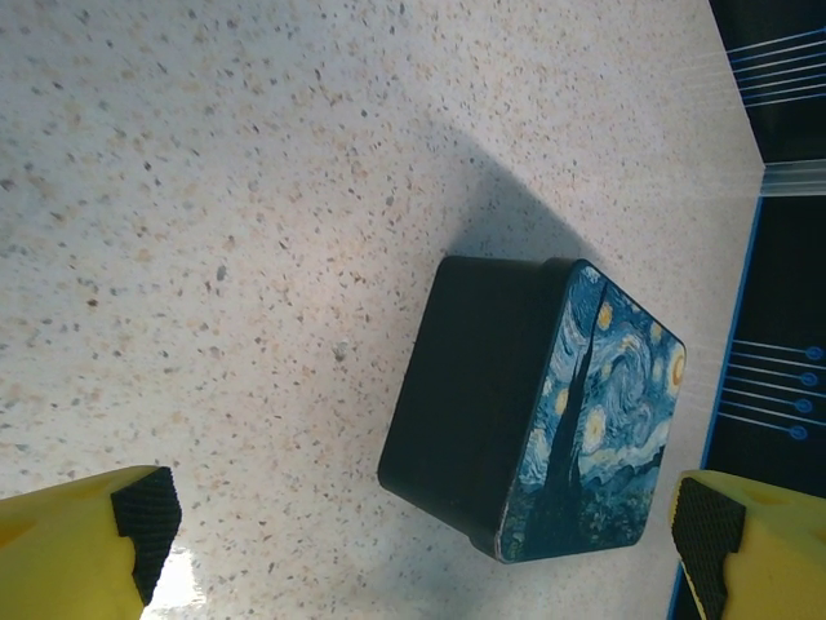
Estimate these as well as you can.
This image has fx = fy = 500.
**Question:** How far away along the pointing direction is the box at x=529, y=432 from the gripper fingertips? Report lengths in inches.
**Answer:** 3.4 in

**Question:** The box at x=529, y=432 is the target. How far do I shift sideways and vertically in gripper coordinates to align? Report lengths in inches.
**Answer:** 1.7 in to the right; 2.4 in down

